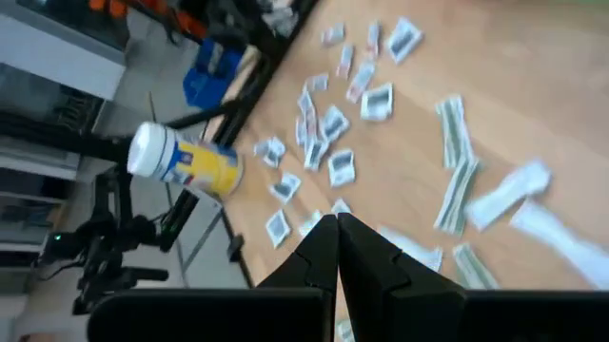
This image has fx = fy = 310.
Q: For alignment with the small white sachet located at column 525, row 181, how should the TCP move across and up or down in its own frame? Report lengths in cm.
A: right by 20.7 and down by 5.8
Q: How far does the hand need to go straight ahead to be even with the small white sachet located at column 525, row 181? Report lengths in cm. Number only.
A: 18.5
